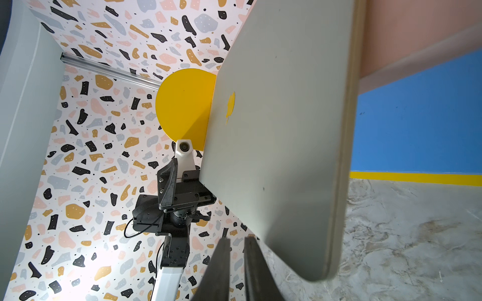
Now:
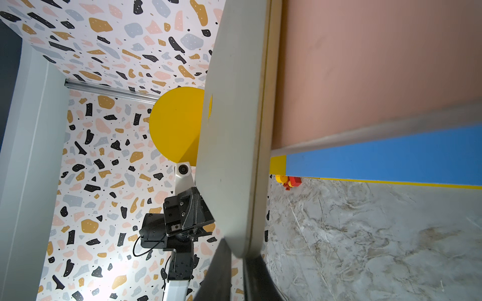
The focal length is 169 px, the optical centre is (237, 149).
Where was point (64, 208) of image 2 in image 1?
[48, 189]
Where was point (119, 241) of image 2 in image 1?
[106, 230]
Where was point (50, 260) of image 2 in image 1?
[27, 246]
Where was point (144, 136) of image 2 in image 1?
[142, 122]
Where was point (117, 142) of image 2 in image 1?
[112, 125]
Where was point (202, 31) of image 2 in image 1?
[219, 12]
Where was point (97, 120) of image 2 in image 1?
[93, 100]
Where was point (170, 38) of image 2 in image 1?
[184, 16]
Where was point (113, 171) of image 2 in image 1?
[106, 155]
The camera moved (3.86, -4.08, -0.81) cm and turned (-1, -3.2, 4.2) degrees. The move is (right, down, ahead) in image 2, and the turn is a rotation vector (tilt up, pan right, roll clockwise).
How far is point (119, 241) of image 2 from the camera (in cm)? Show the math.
Same point in image 1: (106, 230)
Lens distortion: small, but non-square pixels can throw off triangulation
Depth by eye ≈ 73.7 cm
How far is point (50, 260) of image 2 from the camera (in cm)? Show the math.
Same point in image 1: (27, 246)
Lens distortion: small, but non-square pixels can throw off triangulation
Depth by eye ≈ 67.0 cm
